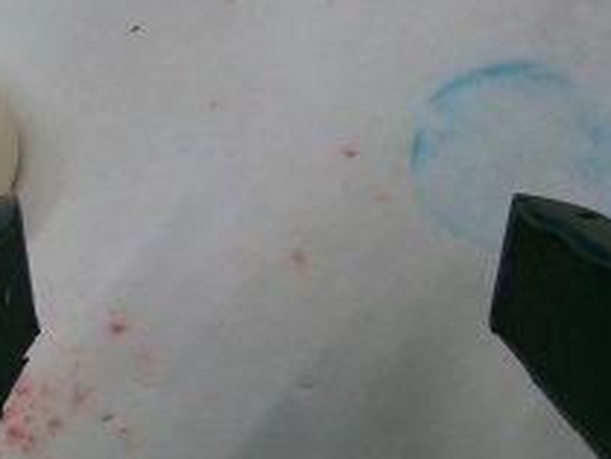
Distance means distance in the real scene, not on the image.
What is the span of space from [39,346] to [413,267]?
0.091 m

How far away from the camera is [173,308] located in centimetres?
14.6

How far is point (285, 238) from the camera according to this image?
0.149 meters

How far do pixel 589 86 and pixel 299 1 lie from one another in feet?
0.260

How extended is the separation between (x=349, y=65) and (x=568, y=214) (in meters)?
0.088

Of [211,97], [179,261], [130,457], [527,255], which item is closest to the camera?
[527,255]

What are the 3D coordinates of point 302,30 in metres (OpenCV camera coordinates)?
(-0.001, -0.054, 0.179)

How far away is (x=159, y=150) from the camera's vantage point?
0.555 ft

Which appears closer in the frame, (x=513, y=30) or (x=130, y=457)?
(x=130, y=457)

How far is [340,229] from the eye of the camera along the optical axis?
14.7 centimetres

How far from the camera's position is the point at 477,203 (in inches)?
5.65

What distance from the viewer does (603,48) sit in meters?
0.156

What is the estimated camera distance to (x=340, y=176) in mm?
154

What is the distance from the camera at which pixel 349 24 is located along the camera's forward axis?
17.6 cm

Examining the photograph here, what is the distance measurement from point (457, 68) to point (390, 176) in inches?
1.32

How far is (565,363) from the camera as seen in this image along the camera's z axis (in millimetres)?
91

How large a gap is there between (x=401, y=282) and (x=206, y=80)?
81mm

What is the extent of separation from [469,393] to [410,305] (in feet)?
0.070

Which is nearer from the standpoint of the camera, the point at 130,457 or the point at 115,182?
the point at 130,457

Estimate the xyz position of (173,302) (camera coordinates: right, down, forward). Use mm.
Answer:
(-31, 17, 146)

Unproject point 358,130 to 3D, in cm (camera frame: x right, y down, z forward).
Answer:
(1.2, -2.4, 15.9)

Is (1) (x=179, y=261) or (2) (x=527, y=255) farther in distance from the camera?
(1) (x=179, y=261)

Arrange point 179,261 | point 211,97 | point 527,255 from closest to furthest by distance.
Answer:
point 527,255, point 179,261, point 211,97
